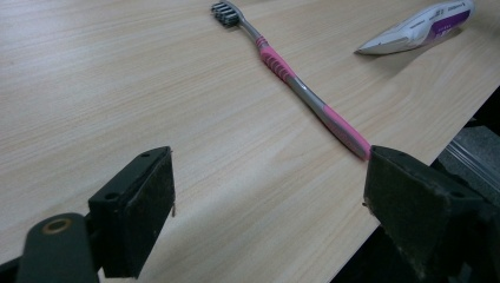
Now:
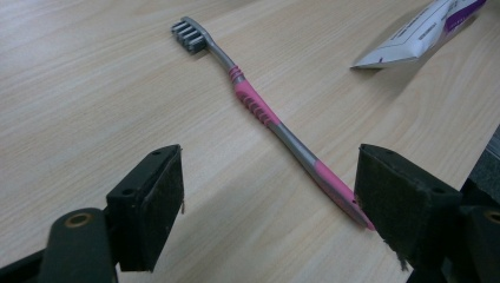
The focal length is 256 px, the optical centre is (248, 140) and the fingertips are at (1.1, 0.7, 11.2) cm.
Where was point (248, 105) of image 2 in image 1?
[270, 64]
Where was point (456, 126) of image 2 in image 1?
[443, 103]
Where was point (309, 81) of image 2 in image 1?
[319, 57]
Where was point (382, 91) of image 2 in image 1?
[380, 71]
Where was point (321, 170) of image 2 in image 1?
[329, 112]
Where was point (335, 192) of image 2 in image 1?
[339, 130]
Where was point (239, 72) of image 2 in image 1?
[264, 40]
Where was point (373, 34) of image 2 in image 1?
[374, 32]
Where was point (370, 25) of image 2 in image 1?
[372, 25]
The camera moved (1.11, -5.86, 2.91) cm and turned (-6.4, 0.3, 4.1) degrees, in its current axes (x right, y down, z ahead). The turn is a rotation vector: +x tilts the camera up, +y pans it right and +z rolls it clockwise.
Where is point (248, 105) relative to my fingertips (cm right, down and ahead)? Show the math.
Match in image 1: (270, 64)
Lens distortion: small
Without the rotation = (270, 64) rotated by (6.4, -0.3, -4.1) degrees = (263, 30)
Disparity in y = 30 - 105 = -75 px
Pixels from centre = 30 - 140 = -110 px
Depth = (focal length · move down - pixels from centre · move ahead) / disparity = (256 · (-5.86) - (-110) · 2.91) / (-75) = (-1500.16 - (-320.1)) / (-75) = -1180.06 / (-75) = 15.7 cm
Right of the camera = (x - centre x) · depth / focal length = (248 - 248) · 15.7 / 256 = 0.0 cm
Down from the camera = (y - centre y) · depth / focal length = (105 - 140) · 15.7 / 256 = -2.1 cm
Offset = (right, down, depth) - fingertips = (0.0, -2.1, 15.7) - (1.1, 0.7, 11.2) = (-1.1, -2.8, 4.5) cm
Between the fingers? no
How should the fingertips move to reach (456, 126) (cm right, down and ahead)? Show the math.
Match in image 1: (443, 103)
Lens distortion: small
Without the rotation = (443, 103) rotated by (6.4, -0.3, -4.1) degrees = (442, 59)
Disparity in y = 59 - 126 = -67 px
Pixels from centre = 59 - 140 = -81 px
Depth = (focal length · move down - pixels from centre · move ahead) / disparity = (256 · (-5.86) - (-81) · 2.91) / (-67) = (-1500.16 - (-235.71)) / (-67) = -1264.45 / (-67) = 18.9 cm
Right of the camera ≈ 15.6 cm
Down from the camera ≈ -1.0 cm
Offset = (right, down, depth) - fingertips = (15.6, -1.0, 18.9) - (1.1, 0.7, 11.2) = (14.5, -1.7, 7.7) cm
Between the fingers? no
